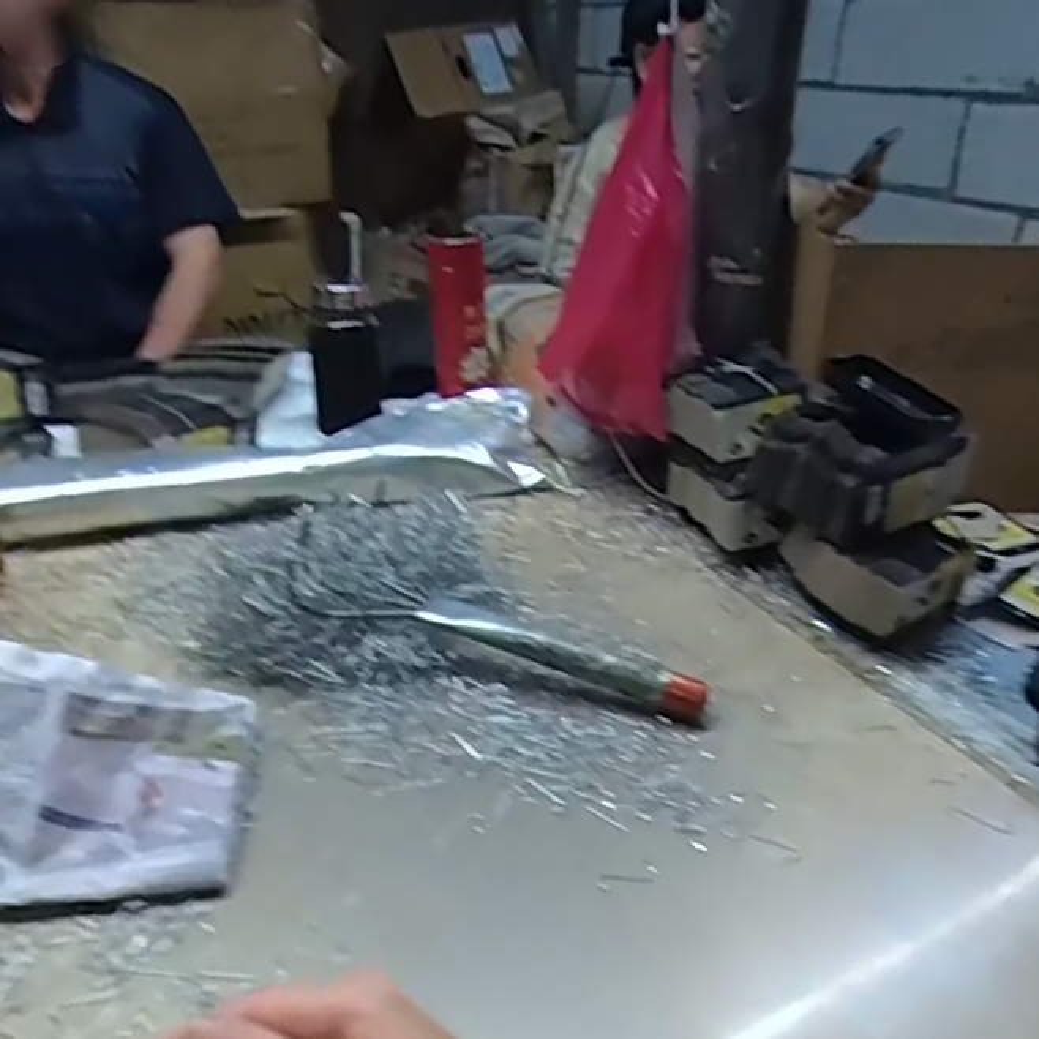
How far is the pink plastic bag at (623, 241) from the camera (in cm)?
83.2
